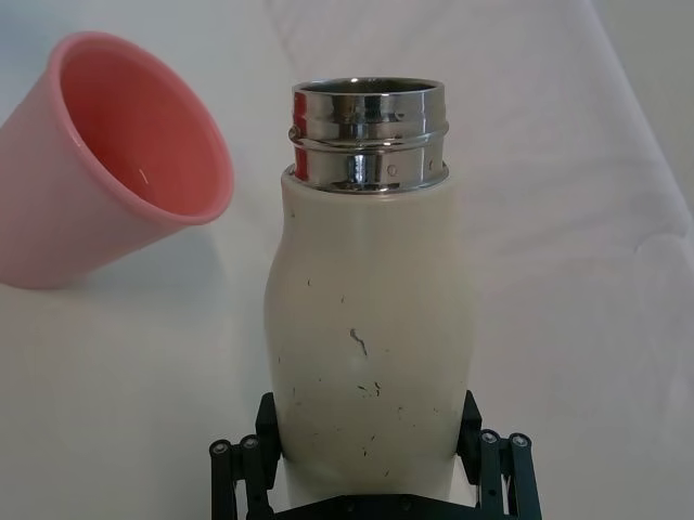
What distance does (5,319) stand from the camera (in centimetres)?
15.3

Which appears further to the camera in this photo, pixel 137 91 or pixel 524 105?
pixel 524 105

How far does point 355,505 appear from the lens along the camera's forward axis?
127 mm

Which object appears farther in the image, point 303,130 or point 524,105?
point 524,105

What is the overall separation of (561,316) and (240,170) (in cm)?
33.1

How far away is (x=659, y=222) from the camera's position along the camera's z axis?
1.245 ft

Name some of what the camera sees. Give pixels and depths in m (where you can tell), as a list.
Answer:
- thermos [371,326]: 0.111 m
- cup lid [114,167]

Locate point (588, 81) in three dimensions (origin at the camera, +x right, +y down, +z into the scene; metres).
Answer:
(0.219, -0.171, 0.389)

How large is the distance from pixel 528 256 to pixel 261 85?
1.038ft

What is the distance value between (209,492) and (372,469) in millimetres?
103

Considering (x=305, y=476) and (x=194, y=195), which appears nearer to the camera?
(x=305, y=476)

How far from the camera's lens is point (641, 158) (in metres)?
0.381

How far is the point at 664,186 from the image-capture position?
1.243ft

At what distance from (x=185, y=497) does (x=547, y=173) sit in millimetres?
395

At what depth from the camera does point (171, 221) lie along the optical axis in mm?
131

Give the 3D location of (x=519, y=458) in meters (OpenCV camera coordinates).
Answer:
(0.056, 0.064, 0.140)

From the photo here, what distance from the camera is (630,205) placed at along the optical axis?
1.266 feet

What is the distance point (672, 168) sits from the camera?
0.400m
